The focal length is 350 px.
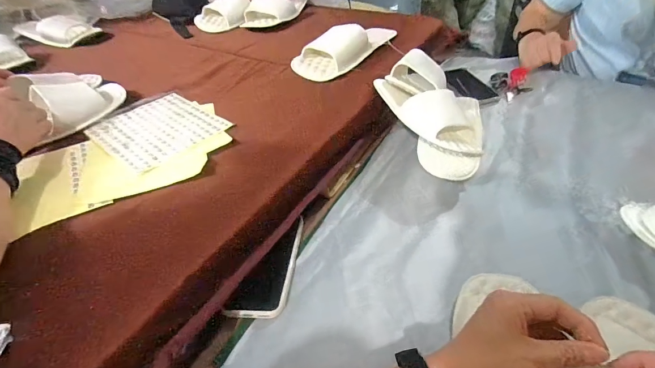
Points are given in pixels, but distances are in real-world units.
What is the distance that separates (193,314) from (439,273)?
29.8 cm

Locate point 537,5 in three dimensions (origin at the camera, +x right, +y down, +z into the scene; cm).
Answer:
(56.1, -47.8, 92.9)

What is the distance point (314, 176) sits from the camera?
0.496 meters

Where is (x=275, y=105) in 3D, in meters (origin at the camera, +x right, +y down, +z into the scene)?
(-0.088, -0.131, 0.581)

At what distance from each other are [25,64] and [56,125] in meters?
0.384

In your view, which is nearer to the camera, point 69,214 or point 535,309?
point 535,309

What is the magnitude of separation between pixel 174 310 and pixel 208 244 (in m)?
0.073

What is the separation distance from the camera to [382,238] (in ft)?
1.638

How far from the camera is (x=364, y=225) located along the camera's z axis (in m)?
0.517

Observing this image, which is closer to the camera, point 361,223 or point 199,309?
point 199,309

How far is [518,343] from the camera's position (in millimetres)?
286

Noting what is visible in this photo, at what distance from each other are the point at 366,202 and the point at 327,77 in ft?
0.818

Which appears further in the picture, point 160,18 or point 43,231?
point 160,18

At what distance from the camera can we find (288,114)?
55.8 cm

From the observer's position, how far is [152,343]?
0.308m

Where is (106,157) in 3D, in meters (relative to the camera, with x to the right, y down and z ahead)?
(-0.302, -0.036, 0.476)

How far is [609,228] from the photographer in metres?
0.473

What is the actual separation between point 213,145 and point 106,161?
14.2cm

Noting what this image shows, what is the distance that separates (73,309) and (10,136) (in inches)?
11.09

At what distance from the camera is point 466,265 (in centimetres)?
45.6

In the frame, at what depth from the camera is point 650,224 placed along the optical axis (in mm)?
438

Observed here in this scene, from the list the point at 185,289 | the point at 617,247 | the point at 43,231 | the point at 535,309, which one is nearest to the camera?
the point at 535,309

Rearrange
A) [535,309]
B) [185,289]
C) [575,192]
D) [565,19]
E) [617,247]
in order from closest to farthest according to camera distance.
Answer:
[535,309]
[185,289]
[617,247]
[575,192]
[565,19]
